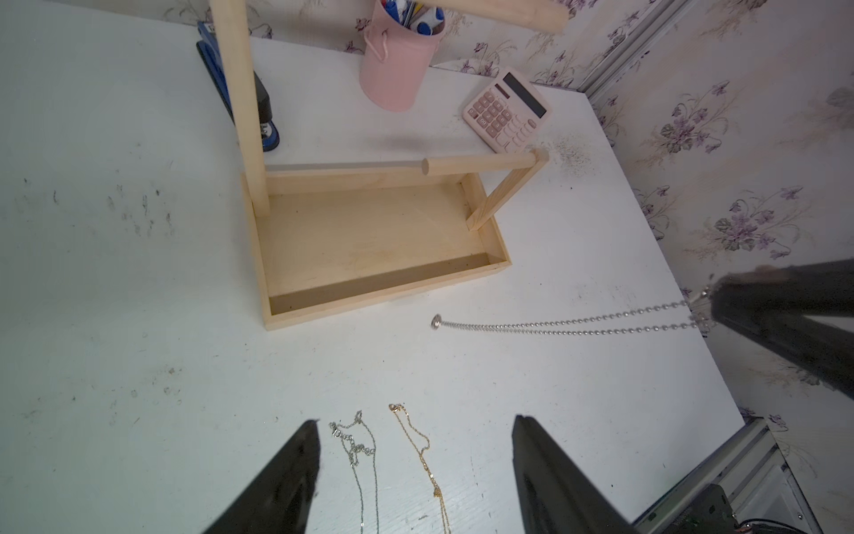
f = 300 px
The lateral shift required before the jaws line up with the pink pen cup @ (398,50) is 2.9 cm left.
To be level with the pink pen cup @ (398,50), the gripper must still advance 39.0 cm.
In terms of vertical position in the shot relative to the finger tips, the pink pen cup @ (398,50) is further up.
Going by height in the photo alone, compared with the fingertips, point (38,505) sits lower.
